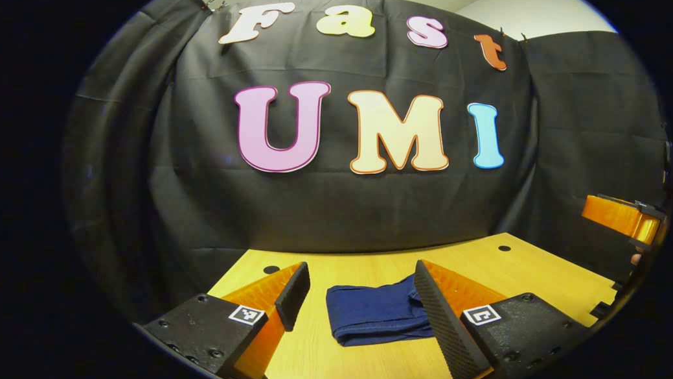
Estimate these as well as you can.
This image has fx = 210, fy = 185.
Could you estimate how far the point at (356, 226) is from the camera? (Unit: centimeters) 64.4 centimeters
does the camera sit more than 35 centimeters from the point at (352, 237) yes
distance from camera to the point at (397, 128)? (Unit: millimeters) 563 millimeters
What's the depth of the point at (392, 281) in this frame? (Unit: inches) 19.5 inches
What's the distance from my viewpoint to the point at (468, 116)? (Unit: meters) 0.569 meters
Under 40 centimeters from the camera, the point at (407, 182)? no
